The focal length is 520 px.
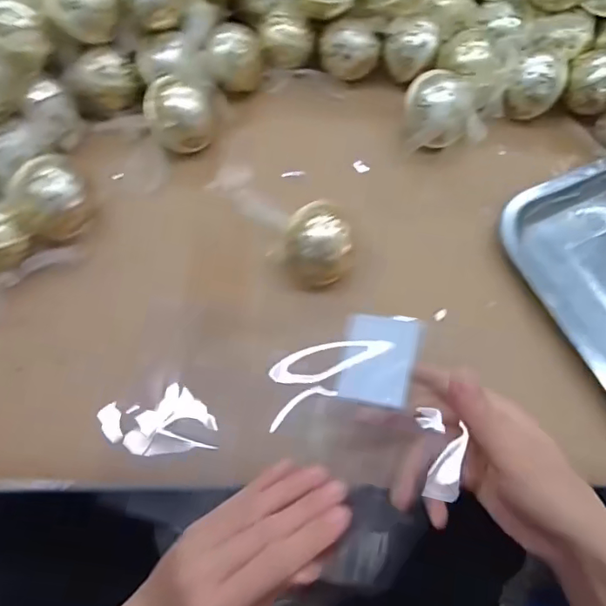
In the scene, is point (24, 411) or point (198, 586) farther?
point (24, 411)

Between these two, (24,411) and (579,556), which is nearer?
(579,556)

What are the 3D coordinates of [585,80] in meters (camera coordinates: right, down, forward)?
(0.246, -0.194, 0.456)

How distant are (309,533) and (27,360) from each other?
0.864 feet

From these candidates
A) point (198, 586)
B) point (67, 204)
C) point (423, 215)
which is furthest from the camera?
point (423, 215)

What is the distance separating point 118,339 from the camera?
0.426m

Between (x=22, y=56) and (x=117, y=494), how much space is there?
342 mm

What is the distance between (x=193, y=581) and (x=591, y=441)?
28.5 centimetres

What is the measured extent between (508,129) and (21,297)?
454mm

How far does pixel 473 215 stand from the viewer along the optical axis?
434 mm

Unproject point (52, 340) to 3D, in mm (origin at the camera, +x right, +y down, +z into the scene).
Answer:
(-198, 29, 414)

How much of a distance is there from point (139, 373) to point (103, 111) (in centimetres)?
23.6

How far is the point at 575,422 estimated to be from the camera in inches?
14.87

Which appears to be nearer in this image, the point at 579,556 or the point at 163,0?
the point at 579,556

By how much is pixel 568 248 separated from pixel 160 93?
14.04 inches

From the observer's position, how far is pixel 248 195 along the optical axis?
447 mm

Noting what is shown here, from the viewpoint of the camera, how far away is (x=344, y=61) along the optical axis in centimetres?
46.6

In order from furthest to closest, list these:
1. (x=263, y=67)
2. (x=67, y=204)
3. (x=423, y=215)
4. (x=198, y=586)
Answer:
(x=263, y=67)
(x=423, y=215)
(x=67, y=204)
(x=198, y=586)

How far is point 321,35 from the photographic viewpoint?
473 mm

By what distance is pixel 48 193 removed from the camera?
0.384 meters

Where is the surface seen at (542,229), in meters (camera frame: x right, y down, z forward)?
(0.195, -0.060, 0.428)

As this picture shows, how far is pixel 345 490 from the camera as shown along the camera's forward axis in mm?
294

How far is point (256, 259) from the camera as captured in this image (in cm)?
41.0
